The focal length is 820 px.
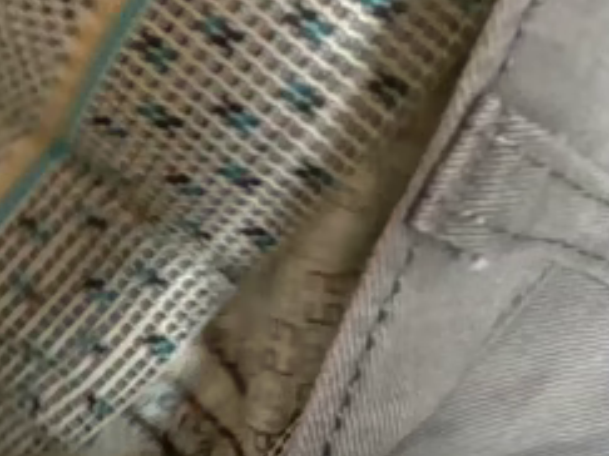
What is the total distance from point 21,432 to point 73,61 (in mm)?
48

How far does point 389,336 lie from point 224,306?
0.02 metres

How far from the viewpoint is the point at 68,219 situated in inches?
3.93

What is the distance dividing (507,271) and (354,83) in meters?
0.03

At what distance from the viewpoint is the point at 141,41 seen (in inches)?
3.72

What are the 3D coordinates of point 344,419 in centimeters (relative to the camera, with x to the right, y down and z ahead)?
(0.5, 2.4, 10.3)

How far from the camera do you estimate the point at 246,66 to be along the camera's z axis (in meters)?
0.10

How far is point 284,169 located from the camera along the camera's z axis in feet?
0.33

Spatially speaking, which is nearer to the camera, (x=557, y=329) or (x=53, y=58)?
(x=53, y=58)

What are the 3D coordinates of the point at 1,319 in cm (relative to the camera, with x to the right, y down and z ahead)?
(-3.8, 1.1, 10.1)

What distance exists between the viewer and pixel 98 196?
100 millimetres

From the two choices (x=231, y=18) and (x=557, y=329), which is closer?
(x=231, y=18)

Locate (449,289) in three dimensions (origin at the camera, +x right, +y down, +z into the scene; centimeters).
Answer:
(1.9, 0.8, 10.6)

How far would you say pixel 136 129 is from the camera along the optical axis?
9.8cm

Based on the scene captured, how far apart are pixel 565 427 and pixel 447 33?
0.06 m

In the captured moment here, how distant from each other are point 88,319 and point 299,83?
3.9 cm

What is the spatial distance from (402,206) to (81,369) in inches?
1.78

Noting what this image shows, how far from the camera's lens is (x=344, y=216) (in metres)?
0.10

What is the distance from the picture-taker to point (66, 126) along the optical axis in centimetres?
9.7

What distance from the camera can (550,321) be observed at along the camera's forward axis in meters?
0.12
